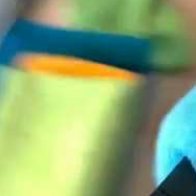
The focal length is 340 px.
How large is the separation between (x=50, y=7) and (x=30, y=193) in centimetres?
28.8

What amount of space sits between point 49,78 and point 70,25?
14.0cm

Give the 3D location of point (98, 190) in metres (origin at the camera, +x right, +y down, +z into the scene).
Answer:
(0.001, 0.085, 0.322)

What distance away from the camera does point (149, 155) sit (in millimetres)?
385

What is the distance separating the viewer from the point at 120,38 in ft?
1.268

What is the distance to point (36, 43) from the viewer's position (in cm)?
44.6

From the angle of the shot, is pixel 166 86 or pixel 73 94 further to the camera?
pixel 166 86

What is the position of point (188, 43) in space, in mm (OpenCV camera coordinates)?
(115, -71, 427)

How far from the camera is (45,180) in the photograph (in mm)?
326

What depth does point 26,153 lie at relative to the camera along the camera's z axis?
0.345 meters

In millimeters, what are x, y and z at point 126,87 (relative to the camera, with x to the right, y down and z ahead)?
(29, -10, 343)

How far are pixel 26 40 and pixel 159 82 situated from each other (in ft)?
0.555

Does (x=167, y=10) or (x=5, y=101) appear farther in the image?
(x=167, y=10)

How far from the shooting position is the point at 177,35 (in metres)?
0.416

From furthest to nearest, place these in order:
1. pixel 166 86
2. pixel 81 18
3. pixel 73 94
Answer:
pixel 81 18 > pixel 166 86 > pixel 73 94

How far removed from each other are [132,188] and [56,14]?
0.274 m

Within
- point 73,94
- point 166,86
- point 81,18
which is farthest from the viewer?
point 81,18

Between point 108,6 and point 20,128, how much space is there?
212 millimetres

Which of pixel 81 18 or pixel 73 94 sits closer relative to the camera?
pixel 73 94

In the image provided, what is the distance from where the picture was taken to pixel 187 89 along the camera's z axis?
0.406 m

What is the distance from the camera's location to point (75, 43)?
42.0cm

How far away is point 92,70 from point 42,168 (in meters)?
0.109

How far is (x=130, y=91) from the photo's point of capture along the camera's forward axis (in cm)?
34.3
